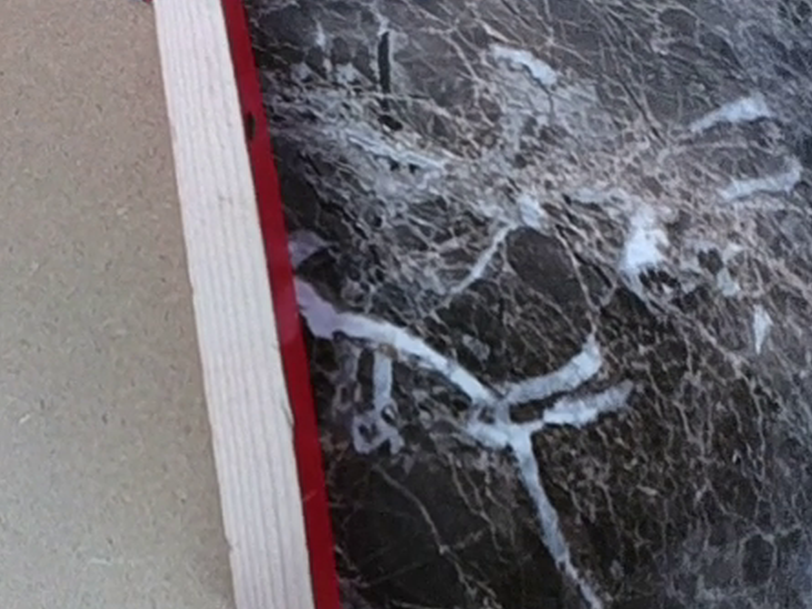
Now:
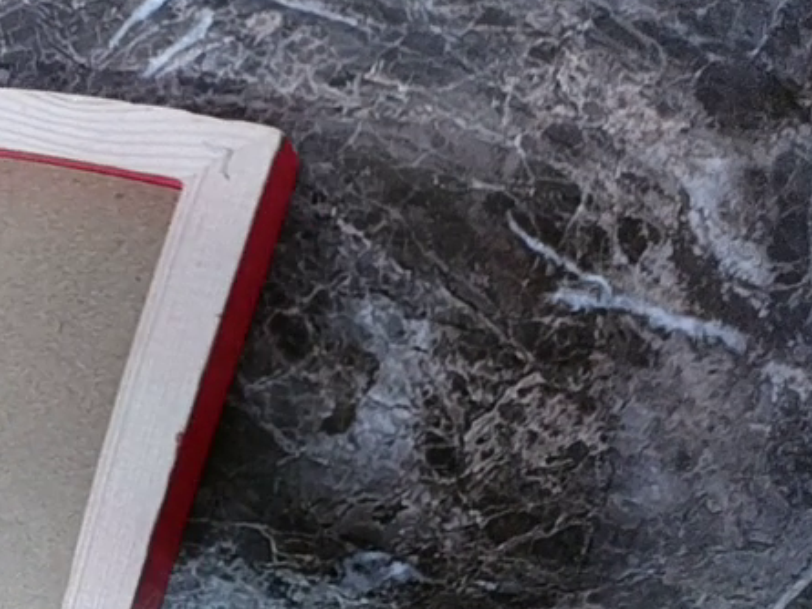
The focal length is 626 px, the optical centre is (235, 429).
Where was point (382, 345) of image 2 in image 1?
out of view
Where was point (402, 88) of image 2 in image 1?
out of view
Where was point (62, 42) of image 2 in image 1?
[635, 85]
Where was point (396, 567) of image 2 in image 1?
out of view
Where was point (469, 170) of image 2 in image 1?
out of view
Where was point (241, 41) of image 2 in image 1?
out of view
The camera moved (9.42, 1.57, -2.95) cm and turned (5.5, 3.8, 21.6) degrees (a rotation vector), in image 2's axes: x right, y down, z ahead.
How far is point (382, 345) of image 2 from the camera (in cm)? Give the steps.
Same point in image 1: out of view, so can't triangulate
Estimated depth: about 12.6 cm
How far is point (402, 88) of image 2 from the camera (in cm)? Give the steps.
Same point in image 1: out of view, so can't triangulate
Estimated depth: about 12.1 cm
